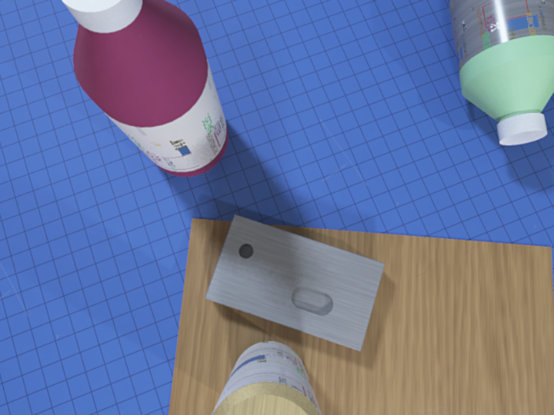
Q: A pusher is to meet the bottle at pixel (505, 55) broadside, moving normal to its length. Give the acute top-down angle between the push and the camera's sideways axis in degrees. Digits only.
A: 6
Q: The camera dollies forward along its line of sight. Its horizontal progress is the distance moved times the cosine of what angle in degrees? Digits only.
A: 79
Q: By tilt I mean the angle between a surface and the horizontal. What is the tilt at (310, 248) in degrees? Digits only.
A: 0
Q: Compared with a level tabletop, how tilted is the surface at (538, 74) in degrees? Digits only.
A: 37
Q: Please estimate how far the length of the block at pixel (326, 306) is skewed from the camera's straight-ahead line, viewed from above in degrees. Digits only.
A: 74
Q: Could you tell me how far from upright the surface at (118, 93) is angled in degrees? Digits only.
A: 30
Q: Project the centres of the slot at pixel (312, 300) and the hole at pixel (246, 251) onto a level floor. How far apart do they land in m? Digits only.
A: 0.06
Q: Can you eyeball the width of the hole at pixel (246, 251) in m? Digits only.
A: 0.01
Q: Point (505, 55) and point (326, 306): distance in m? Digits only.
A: 0.21
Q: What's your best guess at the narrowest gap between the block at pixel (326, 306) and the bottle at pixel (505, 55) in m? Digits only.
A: 0.12
